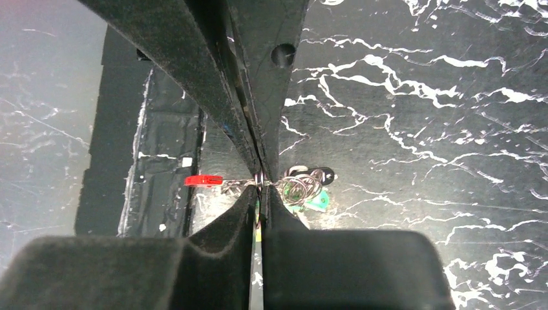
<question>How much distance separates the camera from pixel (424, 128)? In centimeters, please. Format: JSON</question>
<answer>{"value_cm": 30.8}</answer>
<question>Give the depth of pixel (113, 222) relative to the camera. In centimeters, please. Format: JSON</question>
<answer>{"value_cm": 29.8}</answer>
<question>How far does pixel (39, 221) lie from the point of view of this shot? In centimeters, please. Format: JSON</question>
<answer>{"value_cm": 30.1}</answer>
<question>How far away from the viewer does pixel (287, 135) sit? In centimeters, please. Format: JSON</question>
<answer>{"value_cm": 31.0}</answer>
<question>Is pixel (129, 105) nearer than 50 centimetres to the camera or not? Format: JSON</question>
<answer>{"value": true}</answer>
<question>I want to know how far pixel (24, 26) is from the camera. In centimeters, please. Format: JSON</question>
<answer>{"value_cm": 33.8}</answer>
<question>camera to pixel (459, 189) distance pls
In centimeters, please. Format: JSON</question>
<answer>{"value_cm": 29.7}</answer>
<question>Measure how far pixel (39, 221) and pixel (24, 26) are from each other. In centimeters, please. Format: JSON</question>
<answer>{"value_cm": 23.7}</answer>
